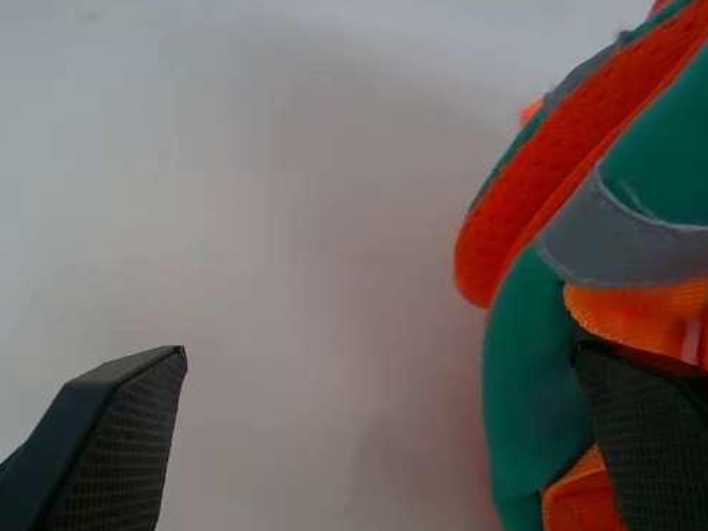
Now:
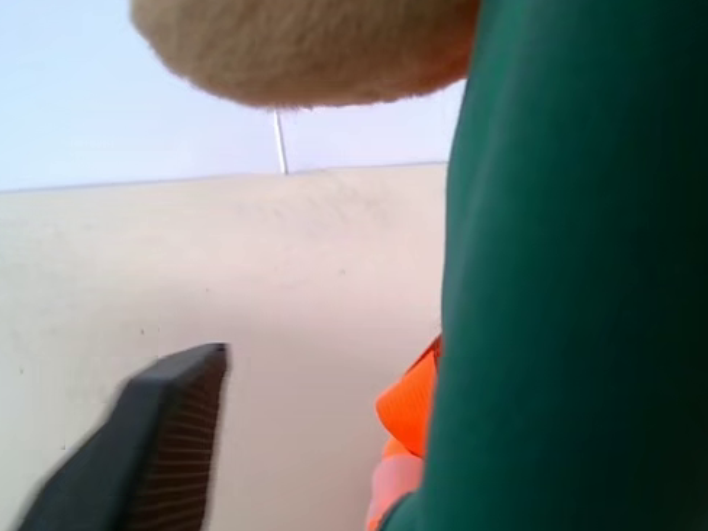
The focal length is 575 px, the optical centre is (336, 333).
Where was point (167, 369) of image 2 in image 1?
on the gripper
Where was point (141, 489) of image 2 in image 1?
on the gripper
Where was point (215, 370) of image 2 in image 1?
on the gripper
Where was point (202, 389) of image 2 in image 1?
on the gripper
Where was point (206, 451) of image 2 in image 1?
on the gripper
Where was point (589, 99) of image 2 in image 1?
out of view
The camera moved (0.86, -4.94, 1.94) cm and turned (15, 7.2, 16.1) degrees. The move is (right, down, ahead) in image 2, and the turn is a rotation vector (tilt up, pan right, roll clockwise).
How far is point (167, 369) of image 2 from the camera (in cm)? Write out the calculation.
In image 1: it moves with the camera, so can't triangulate
Estimated depth ≈ 8.6 cm
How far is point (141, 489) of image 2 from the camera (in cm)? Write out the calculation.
In image 1: it moves with the camera, so can't triangulate
Estimated depth ≈ 6.4 cm
